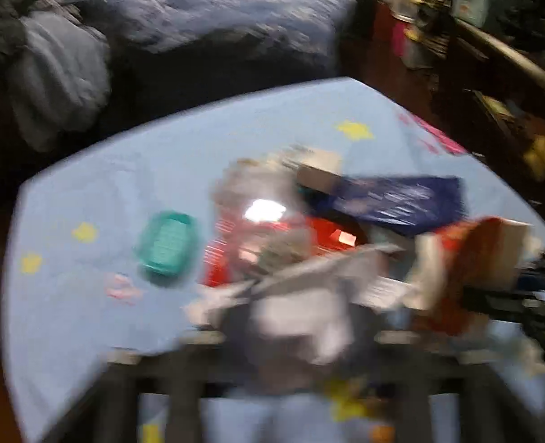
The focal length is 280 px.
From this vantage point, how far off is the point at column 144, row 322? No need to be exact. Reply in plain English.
Looking through the camera, the point at column 144, row 322 is about 18 centimetres away.
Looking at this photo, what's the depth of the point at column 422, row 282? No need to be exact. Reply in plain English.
The distance between the lens and the point at column 422, row 282 is 13 centimetres.
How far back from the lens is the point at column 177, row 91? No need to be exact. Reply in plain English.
From the lens, the point at column 177, row 91 is about 69 centimetres away.
